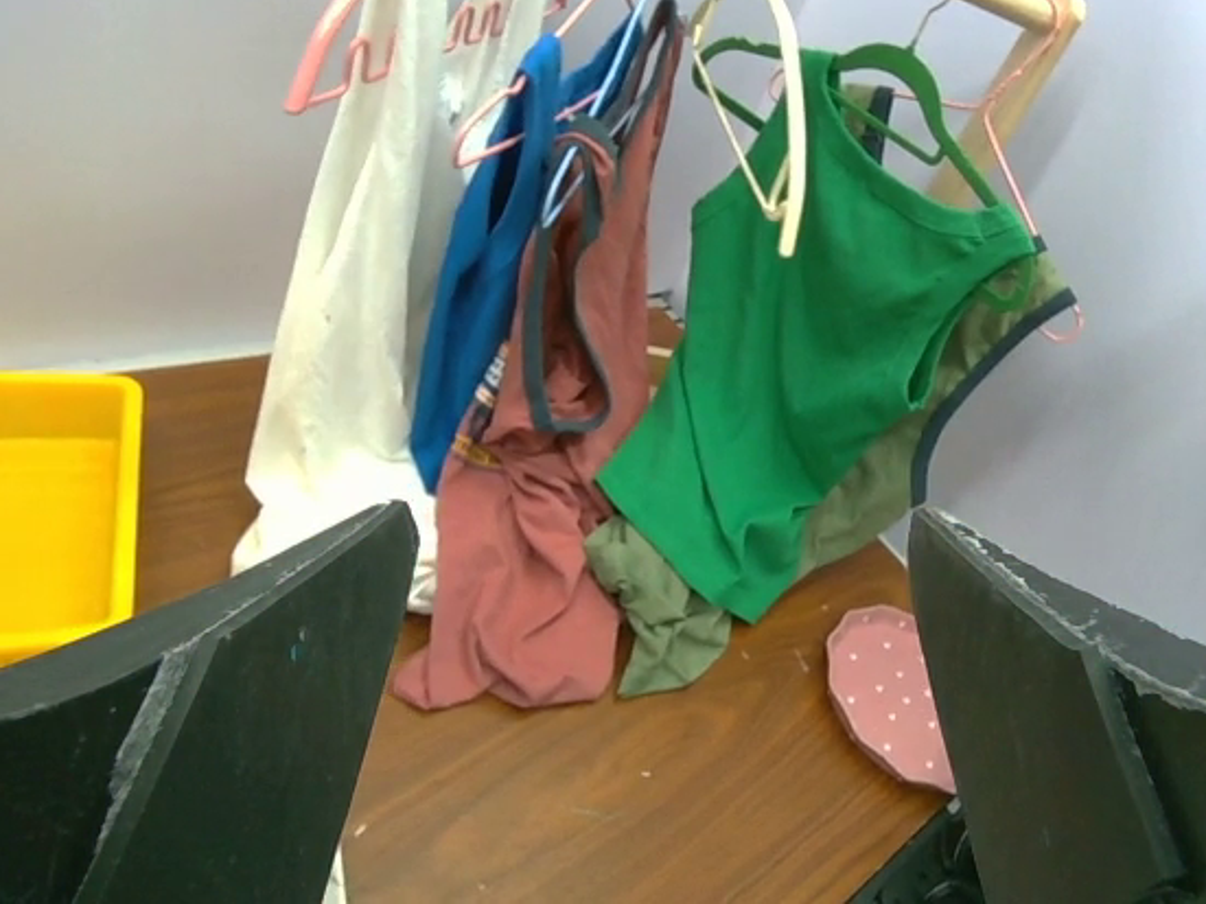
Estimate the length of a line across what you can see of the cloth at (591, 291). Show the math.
Actual size ≈ 59.0 cm
Edges: (499, 695), (658, 4)
Size in the image = √((658 - 499)² + (695 - 4)²) = 709 px
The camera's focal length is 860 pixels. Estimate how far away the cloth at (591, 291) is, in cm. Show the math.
Distance = focal length × actual size / size in the image = 860 × 59.0 / 709 = 71.6 cm
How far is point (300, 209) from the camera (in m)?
0.796
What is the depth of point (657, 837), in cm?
63.7
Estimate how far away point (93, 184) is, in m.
0.671
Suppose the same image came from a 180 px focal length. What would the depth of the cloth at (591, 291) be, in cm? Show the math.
Distance = focal length × actual size / size in the image = 180 × 59.0 / 709 = 15.0 cm
